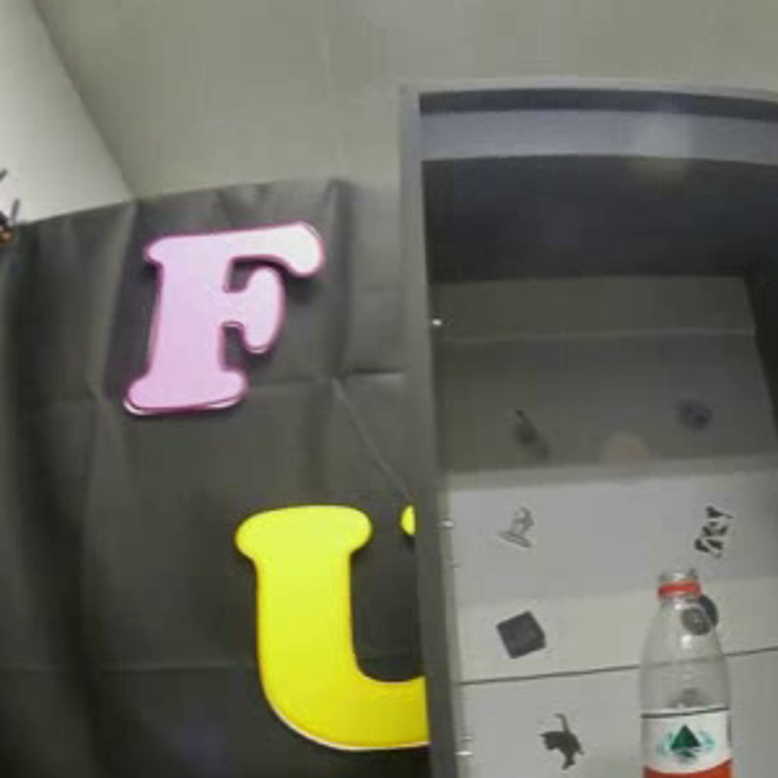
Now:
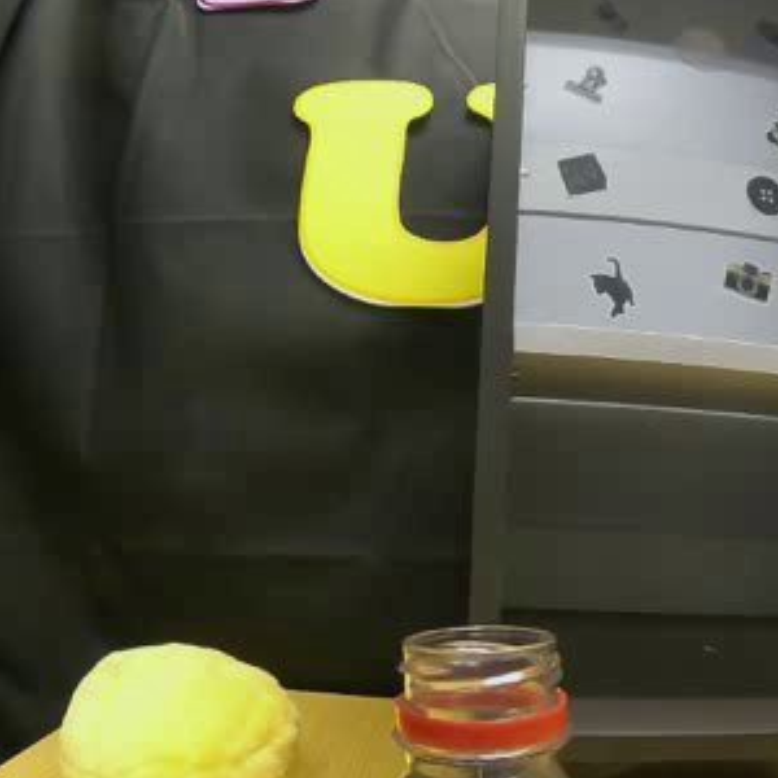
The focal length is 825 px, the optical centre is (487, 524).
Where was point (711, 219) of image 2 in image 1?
[648, 654]
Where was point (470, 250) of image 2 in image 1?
[415, 689]
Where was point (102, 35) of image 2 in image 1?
[38, 439]
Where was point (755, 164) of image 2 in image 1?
[686, 581]
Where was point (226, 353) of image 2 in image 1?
out of view
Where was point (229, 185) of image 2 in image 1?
[188, 627]
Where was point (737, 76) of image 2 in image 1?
[661, 481]
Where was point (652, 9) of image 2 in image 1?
[570, 419]
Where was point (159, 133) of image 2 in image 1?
[113, 563]
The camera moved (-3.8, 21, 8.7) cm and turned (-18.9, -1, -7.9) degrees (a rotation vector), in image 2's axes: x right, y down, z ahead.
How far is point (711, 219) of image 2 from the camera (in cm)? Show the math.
In image 1: (648, 654)
Lens distortion: too large to triangulate
Depth by eye ≈ 65.1 cm
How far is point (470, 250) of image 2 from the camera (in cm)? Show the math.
In image 1: (415, 689)
Lens distortion: too large to triangulate
Depth by eye ≈ 80.8 cm
